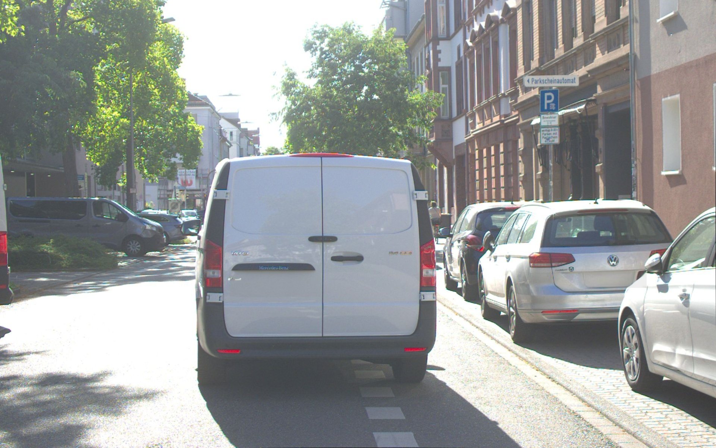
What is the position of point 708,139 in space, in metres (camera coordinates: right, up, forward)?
(5.99, 1.35, 21.70)

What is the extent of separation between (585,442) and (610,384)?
2.60 m

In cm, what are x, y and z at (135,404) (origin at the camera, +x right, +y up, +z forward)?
(-164, -138, 956)

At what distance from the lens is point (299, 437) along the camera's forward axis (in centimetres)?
835

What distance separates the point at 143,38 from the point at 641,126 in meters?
22.8

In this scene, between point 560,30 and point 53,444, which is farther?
point 560,30

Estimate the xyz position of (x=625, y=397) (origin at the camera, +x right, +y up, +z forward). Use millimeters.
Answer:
(2106, -1380, 9962)

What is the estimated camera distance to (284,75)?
46.7m

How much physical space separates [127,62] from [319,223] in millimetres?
40645

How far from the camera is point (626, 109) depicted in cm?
2771

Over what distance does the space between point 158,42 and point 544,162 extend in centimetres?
1563

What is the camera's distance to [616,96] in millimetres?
27975

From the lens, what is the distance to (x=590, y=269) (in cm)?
1263

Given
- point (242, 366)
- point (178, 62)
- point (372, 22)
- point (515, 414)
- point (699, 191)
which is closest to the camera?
point (515, 414)

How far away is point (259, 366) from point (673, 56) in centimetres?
1565

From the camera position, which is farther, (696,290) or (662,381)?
(662,381)

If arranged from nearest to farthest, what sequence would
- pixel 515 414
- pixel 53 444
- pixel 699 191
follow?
pixel 53 444
pixel 515 414
pixel 699 191

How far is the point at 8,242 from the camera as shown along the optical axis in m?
15.9

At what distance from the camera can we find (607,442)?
8.30m

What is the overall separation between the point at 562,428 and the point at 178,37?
42.1m

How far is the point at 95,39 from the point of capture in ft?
144

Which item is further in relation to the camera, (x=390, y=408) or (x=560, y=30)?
(x=560, y=30)

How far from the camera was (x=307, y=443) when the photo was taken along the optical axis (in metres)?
8.13
